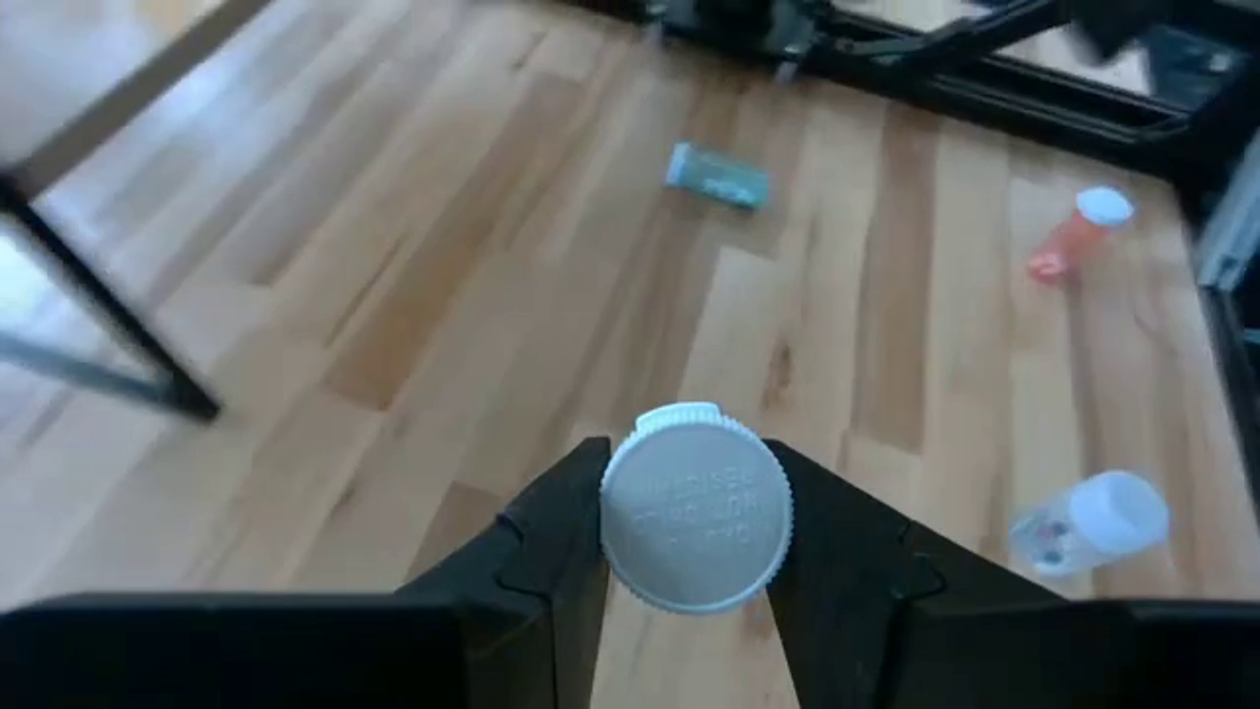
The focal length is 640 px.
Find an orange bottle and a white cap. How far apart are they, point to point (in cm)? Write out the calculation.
Orange bottle: at (1105, 207), depth ≈ 37.9 cm
White cap: at (693, 493), depth ≈ 8.5 cm
Offset in the image plane ≈ 29.6 cm
Depth offset = 37.9 - 8.5 = 29.4 cm
Straight-line distance = sqrt(offset in the image plane^2 + depth offset^2) = sqrt(29.6^2 + 29.4^2) = 41.7 cm
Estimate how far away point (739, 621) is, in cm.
28.8
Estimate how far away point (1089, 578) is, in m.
0.318
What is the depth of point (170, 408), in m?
0.307
